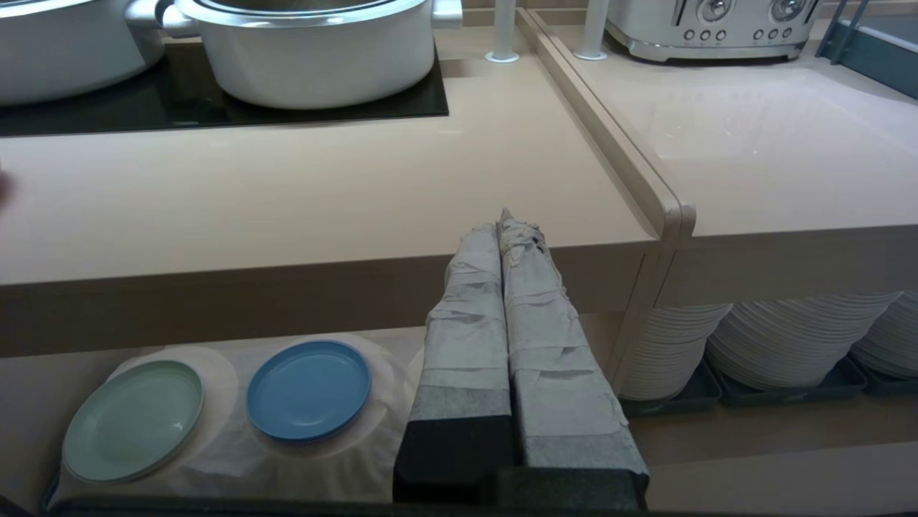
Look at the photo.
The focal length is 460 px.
Input: Let's figure out how wide the blue plate at <310, 383> is.
Output: 19.0 centimetres
Input: How far is the blue plate at <310, 383> from where the picture was taken?
Output: 75.1 centimetres, roughly.
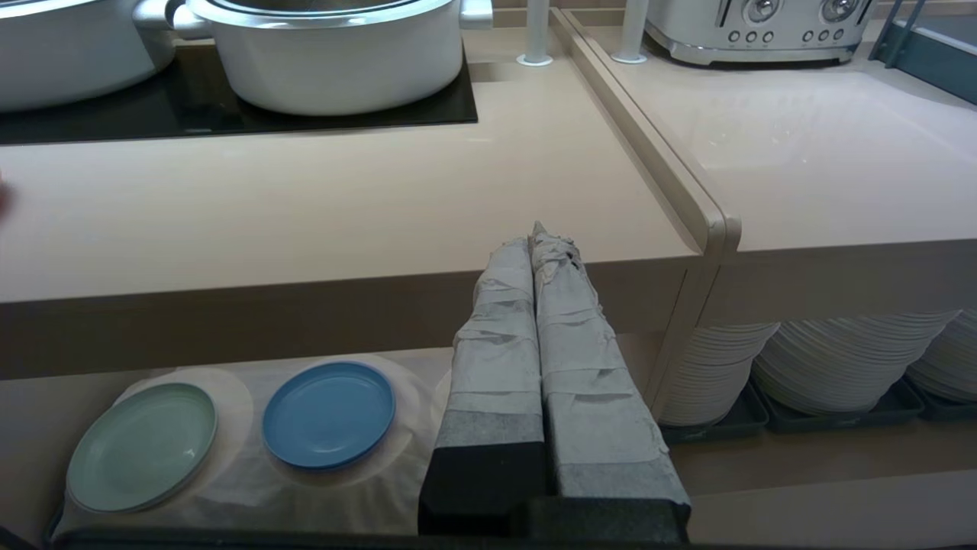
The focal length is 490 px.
Input: How far is the blue plate at <330, 409> from where the picture was taken?
Output: 74.6 centimetres, roughly.
